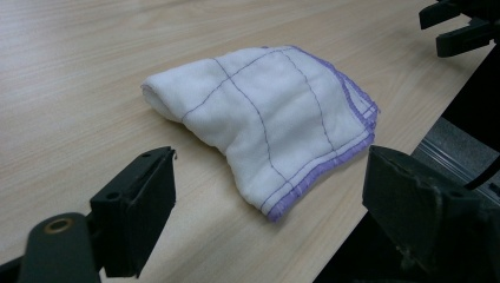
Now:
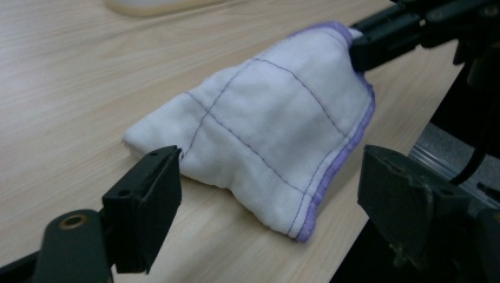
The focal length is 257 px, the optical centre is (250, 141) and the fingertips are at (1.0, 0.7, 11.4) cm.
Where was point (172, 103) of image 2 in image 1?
[198, 64]
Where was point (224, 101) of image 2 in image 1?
[247, 73]
